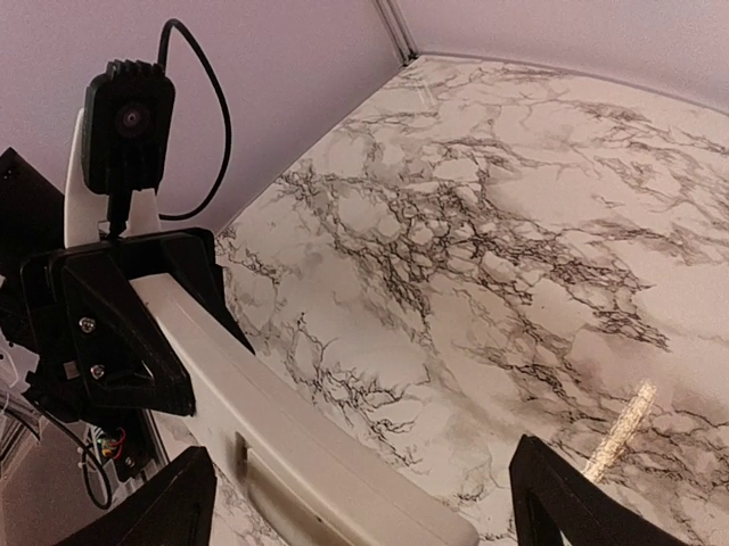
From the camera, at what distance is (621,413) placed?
0.716ft

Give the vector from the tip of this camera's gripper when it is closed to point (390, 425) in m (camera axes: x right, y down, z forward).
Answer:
(0.025, 0.072, 0.200)

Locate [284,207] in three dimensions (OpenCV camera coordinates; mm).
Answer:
(-99, -87, 535)

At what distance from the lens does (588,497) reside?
61 mm

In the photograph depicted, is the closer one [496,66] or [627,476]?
[627,476]

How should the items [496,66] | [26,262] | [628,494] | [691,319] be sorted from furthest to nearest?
[496,66] > [691,319] > [628,494] > [26,262]

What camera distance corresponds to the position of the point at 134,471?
36.6 cm

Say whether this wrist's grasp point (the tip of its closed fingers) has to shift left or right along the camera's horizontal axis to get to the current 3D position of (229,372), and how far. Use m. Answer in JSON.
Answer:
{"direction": "left", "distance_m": 0.037}

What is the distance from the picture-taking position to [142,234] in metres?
0.169

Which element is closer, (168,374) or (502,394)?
(168,374)

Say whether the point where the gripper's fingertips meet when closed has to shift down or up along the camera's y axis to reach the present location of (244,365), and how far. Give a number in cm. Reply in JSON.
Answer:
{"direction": "up", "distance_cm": 2.4}

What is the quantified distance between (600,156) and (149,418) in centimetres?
59.6

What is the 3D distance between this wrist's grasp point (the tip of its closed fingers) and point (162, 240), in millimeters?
128

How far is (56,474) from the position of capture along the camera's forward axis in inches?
16.92

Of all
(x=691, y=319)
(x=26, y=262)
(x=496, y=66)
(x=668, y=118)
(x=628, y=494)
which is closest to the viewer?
(x=26, y=262)

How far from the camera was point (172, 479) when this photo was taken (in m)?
0.072

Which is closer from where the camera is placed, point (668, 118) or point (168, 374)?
point (168, 374)

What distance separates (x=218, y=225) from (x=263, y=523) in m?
0.495

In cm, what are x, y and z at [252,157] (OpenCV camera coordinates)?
(-17.7, -19.4, 64.2)

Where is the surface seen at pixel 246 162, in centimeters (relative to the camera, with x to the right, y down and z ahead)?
(-18.6, -18.5, 63.8)

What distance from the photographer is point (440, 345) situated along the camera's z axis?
1.036 ft

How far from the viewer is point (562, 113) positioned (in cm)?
40.9

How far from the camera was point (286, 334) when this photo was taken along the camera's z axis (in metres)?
0.397

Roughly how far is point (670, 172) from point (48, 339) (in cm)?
49.7

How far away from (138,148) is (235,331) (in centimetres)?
8.6

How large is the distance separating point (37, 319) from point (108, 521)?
0.123 metres

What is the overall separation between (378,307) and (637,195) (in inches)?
10.89
